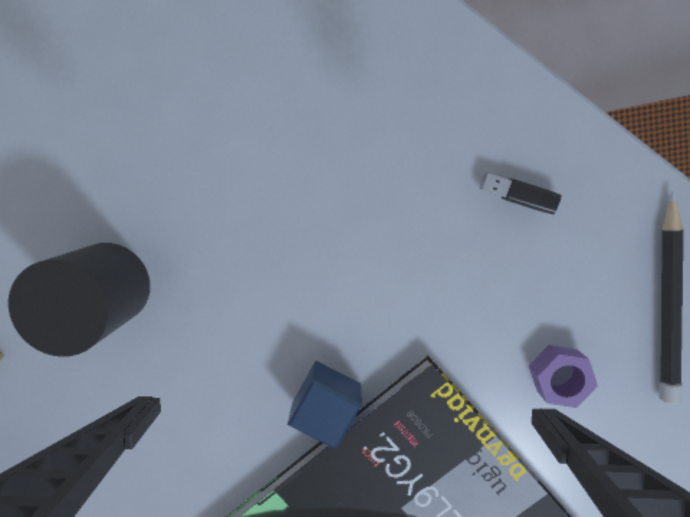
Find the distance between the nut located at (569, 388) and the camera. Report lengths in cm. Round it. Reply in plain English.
The depth is 26 centimeters.

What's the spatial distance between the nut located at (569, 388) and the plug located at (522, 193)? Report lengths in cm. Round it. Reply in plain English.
Straight line: 10 centimeters.

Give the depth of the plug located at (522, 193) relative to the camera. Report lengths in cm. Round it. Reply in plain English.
About 24 centimeters.

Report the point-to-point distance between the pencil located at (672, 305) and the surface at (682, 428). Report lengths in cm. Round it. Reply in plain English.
About 7 centimeters apart.

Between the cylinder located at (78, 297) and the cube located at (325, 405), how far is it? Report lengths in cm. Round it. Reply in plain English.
Estimated: 12 centimeters.

